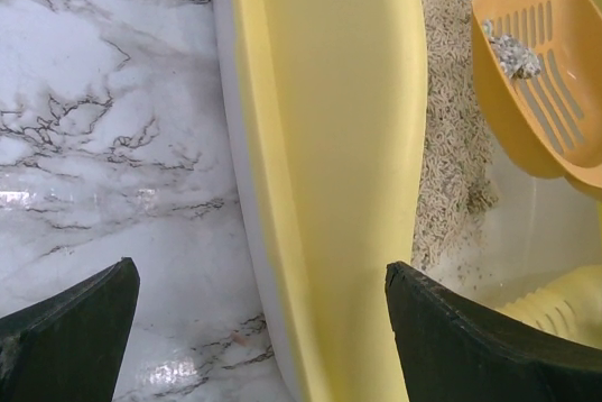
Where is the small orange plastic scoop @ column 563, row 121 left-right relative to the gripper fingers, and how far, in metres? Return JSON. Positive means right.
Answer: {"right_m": 0.164}
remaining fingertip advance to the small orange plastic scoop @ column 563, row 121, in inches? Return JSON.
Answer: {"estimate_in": 4.5}
